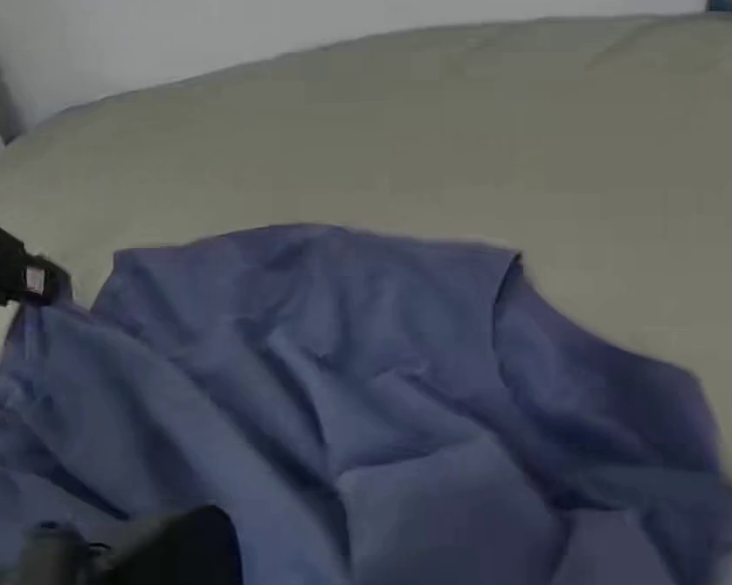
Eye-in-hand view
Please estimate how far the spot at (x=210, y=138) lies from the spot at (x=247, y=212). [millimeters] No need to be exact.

257

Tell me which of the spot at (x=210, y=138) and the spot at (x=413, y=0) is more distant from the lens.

spot at (x=413, y=0)

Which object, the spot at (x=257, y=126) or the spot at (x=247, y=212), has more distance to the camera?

spot at (x=257, y=126)

